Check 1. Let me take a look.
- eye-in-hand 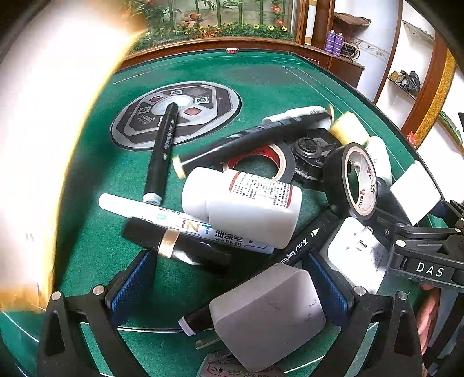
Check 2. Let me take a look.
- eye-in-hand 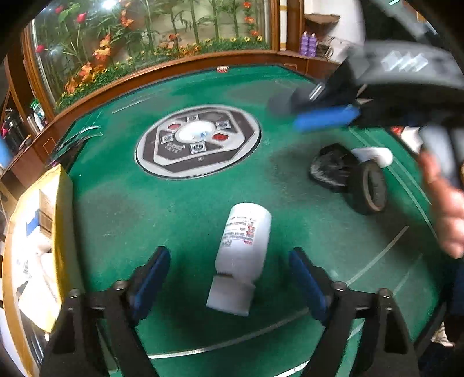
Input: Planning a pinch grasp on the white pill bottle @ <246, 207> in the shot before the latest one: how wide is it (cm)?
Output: around 3.3 centimetres
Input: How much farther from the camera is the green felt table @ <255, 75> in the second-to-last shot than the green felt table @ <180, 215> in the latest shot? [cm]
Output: 12.0 centimetres
